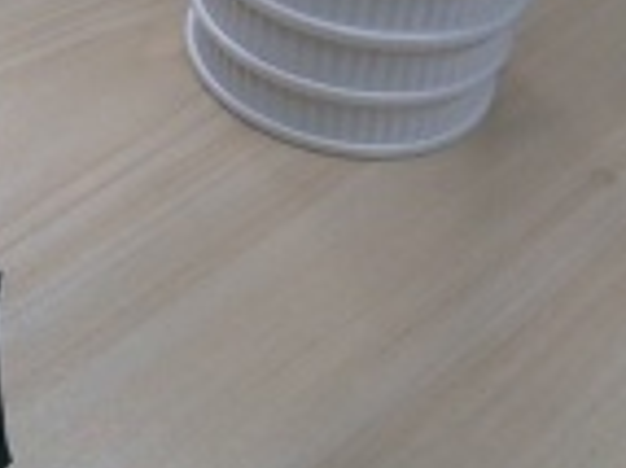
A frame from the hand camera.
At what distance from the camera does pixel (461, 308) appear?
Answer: 19.3 centimetres
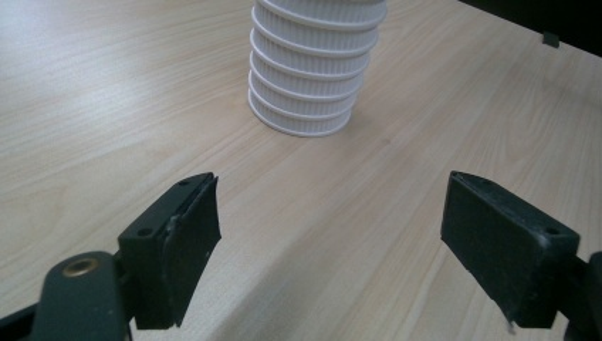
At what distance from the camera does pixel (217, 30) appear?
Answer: 29.2 centimetres
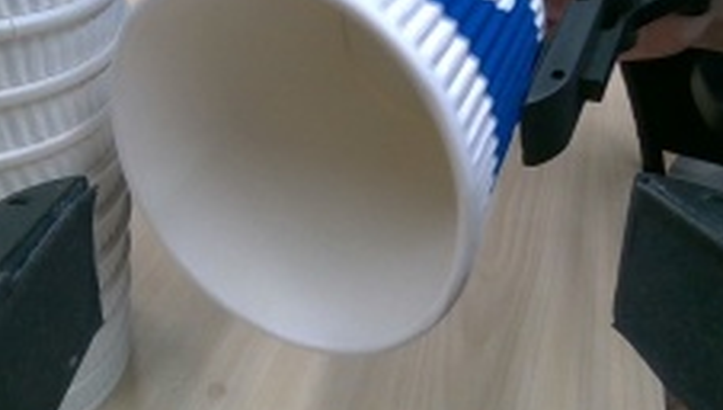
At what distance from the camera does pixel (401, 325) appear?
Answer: 13.8 centimetres
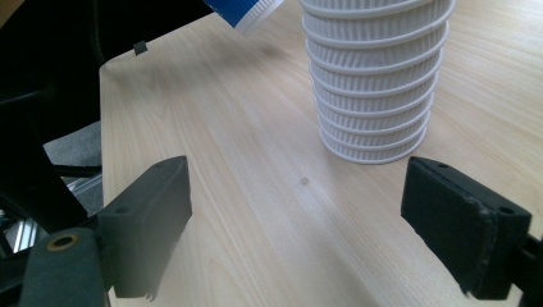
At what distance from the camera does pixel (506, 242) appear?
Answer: 6.3 centimetres
